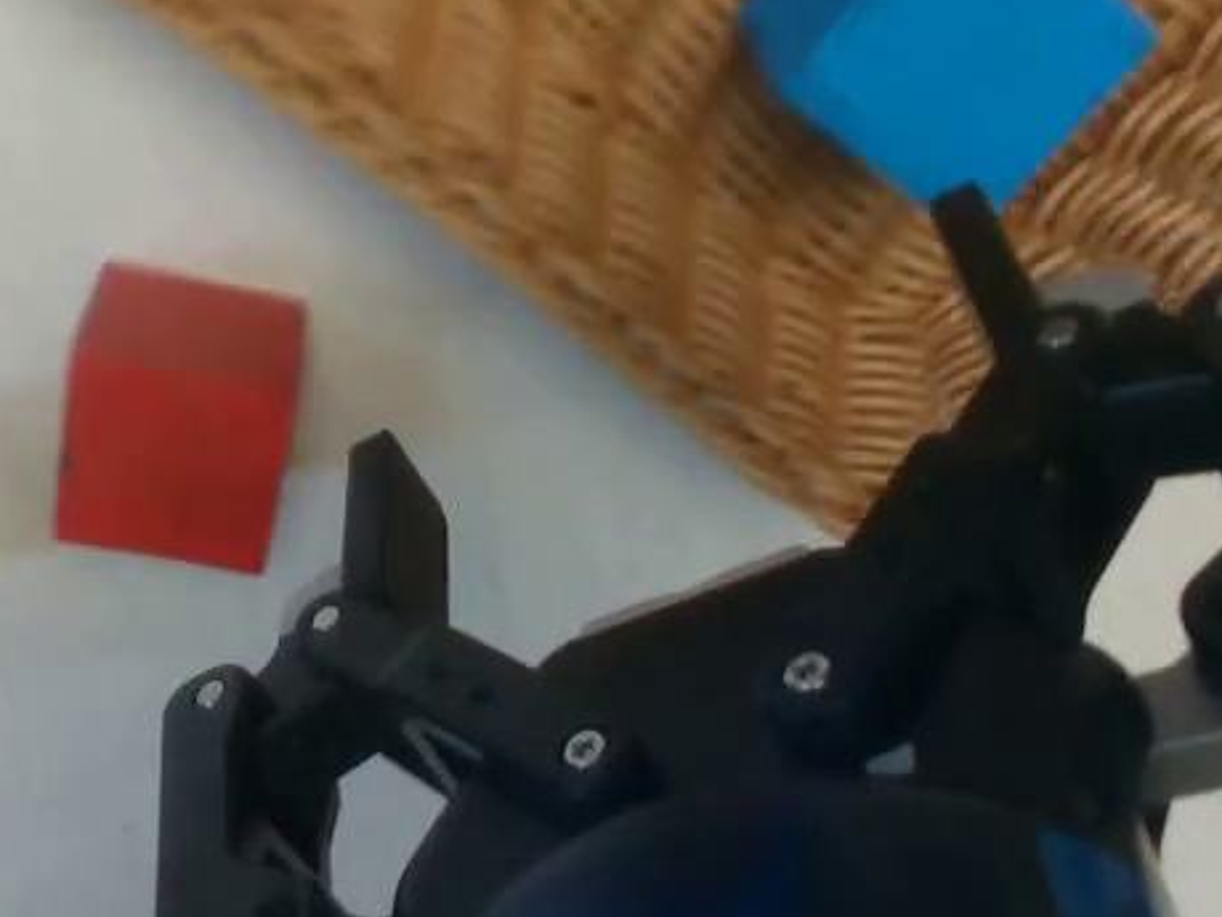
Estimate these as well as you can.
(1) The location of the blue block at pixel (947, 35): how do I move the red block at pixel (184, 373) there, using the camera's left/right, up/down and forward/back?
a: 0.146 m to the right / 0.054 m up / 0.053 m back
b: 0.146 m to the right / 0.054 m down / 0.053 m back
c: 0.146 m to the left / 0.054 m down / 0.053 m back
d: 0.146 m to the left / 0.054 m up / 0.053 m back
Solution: a
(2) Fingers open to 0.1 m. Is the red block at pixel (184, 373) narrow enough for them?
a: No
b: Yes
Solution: b
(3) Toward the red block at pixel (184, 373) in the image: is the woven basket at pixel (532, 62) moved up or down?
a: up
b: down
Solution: b
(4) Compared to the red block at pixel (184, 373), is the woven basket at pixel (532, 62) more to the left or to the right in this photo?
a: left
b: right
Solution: b
